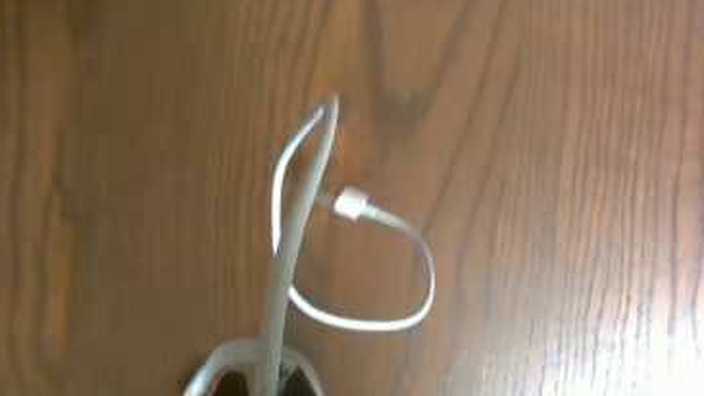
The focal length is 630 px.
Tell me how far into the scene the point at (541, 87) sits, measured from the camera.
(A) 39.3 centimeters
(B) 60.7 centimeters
A
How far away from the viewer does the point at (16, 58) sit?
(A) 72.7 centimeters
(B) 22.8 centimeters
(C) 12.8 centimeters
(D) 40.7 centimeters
D
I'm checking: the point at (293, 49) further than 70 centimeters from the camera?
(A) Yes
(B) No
B
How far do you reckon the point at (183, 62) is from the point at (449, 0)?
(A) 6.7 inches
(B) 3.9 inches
A
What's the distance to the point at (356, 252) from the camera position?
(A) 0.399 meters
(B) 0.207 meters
A
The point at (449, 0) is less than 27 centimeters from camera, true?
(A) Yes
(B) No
B
